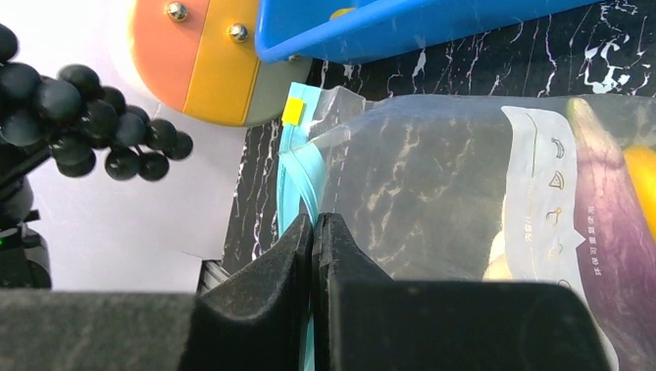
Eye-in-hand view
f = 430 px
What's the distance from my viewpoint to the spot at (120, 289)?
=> About 73.3 centimetres.
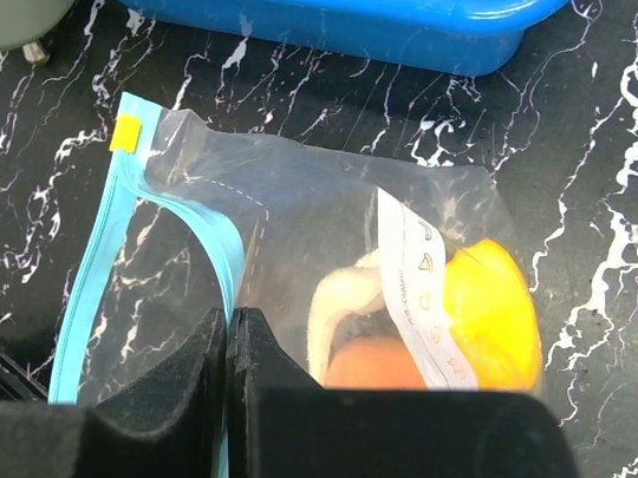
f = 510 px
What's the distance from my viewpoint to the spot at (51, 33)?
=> About 50.6 centimetres.
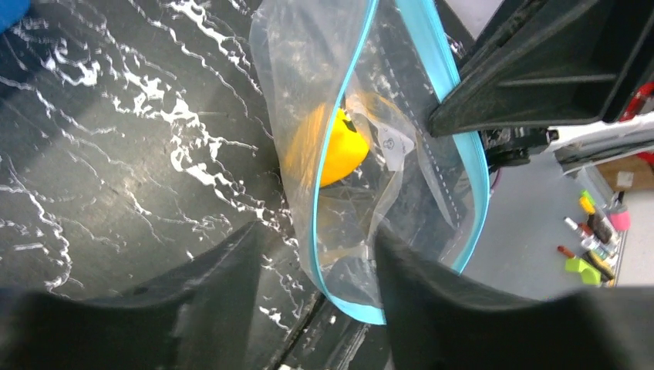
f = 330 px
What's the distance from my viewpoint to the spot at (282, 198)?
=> About 37.9 centimetres.
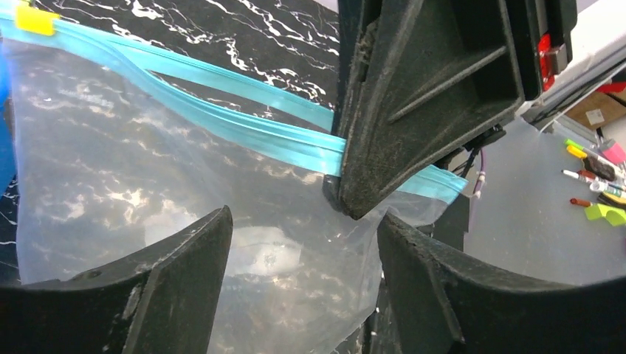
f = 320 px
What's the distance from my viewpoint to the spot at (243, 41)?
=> About 49.0 centimetres.
